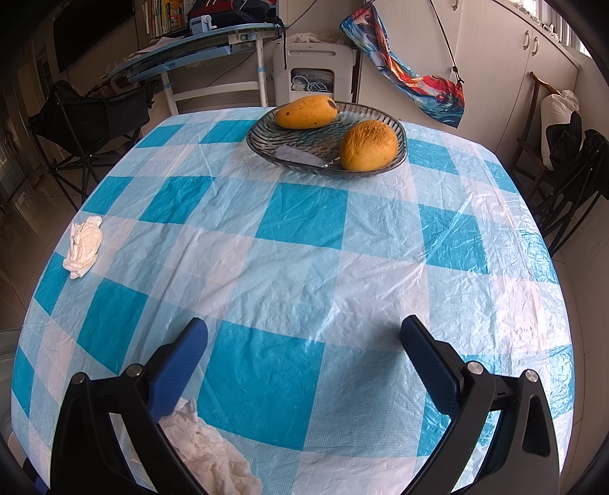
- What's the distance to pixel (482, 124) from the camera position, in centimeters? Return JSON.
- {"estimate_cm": 74.6}
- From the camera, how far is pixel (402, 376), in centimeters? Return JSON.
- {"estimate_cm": 9.5}
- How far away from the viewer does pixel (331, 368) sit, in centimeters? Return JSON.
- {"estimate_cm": 10.0}
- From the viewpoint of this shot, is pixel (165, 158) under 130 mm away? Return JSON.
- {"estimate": false}
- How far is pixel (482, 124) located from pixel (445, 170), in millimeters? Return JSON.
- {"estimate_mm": 1067}
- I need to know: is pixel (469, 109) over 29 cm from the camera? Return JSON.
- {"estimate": true}
